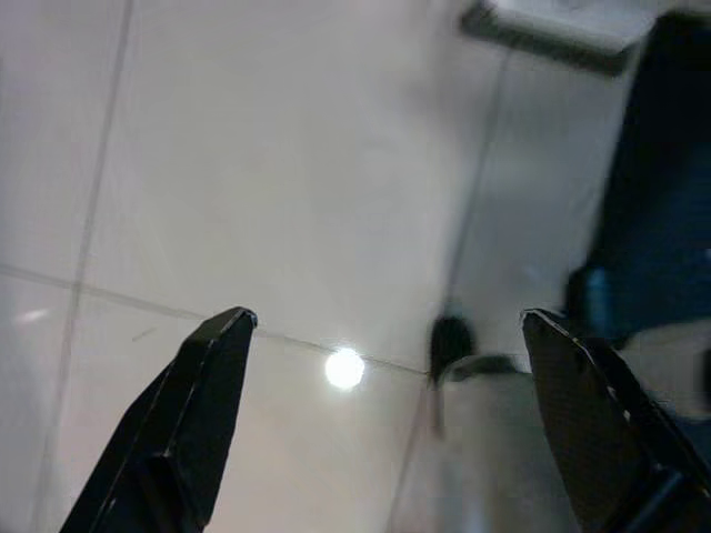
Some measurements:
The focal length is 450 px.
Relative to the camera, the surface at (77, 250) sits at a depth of 711mm.
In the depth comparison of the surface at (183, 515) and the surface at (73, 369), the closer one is the surface at (183, 515).
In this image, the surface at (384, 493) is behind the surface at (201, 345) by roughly 585mm.
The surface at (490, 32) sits 621mm from the camera.
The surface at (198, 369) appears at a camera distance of 80mm.
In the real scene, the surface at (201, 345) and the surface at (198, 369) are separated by 6mm, point to point.
